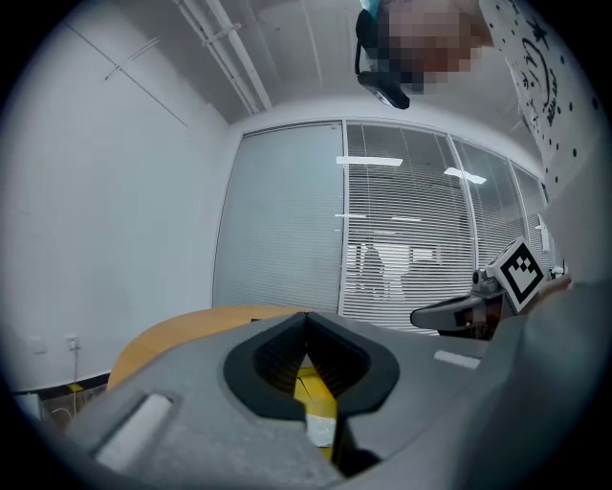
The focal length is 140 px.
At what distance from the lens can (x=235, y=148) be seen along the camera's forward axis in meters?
1.395

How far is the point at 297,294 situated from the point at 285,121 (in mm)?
1783

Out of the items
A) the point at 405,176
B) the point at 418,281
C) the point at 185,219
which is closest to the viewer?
the point at 418,281

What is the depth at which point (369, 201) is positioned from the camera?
1025 millimetres

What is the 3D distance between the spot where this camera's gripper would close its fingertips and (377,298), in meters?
0.990

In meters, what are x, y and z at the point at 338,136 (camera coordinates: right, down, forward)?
(0.301, -1.011, 1.176)

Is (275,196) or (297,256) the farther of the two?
(275,196)

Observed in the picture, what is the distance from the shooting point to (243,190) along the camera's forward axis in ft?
4.179

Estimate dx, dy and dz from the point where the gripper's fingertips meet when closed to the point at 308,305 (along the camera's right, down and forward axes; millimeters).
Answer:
(7, 402, 879)

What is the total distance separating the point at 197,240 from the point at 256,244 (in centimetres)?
66.3

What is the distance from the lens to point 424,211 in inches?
36.61

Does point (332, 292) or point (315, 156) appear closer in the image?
point (332, 292)

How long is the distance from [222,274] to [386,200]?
4.956 ft

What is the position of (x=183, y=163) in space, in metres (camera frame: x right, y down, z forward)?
(-1.173, -0.759, 1.024)

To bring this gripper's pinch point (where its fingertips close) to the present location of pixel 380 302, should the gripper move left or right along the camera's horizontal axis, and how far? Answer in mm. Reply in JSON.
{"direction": "right", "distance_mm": 504}

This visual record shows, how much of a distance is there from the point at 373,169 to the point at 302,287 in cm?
109.7

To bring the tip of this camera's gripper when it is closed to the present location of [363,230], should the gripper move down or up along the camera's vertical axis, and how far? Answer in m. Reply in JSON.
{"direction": "up", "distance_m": 0.144}

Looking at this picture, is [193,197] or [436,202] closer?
[436,202]

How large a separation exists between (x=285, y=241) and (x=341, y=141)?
105.6 centimetres

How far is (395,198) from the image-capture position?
99.1 centimetres

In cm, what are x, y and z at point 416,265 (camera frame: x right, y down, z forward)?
(79.1, 16.5, 88.6)

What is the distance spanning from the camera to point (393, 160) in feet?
3.414

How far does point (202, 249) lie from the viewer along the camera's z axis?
121.8cm

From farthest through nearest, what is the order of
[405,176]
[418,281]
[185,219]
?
[185,219] → [405,176] → [418,281]

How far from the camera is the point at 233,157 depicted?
1.373 metres

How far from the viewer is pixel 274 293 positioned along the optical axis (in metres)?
1.054

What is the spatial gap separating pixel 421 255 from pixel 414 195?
1.545ft
